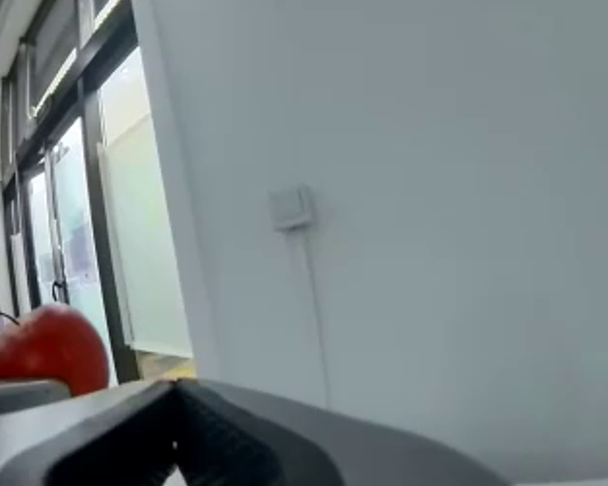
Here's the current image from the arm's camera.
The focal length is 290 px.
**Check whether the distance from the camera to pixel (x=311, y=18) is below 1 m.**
Yes

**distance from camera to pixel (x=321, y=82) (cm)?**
60.0 cm

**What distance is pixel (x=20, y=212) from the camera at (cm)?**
192.0 cm

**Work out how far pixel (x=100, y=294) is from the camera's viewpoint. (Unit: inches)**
58.0 in

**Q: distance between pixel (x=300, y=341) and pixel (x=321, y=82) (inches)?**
21.7 in

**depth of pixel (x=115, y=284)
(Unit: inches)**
54.7 in

